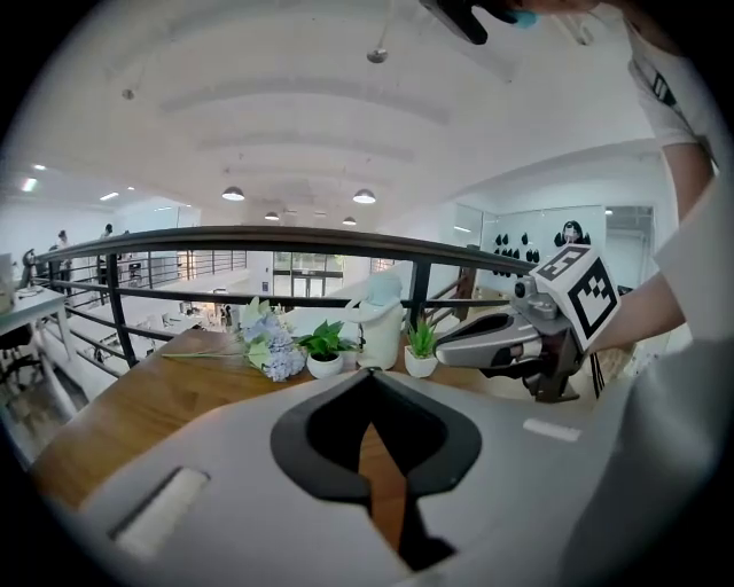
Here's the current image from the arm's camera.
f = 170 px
The distance from the camera to pixel (336, 214) comes out to 5.05 m.
Measured from the camera, pixel (291, 189) is 4.16 m away.
Of pixel (418, 135) and pixel (317, 169), the lower depth value goes to pixel (418, 135).
Between pixel (419, 138) and pixel (517, 235), the greater distance from the camera belongs to pixel (517, 235).
Looking through the camera, pixel (290, 166) is about 3.47 m away.
Pixel (290, 166) and pixel (291, 189) are 0.76 m apart.
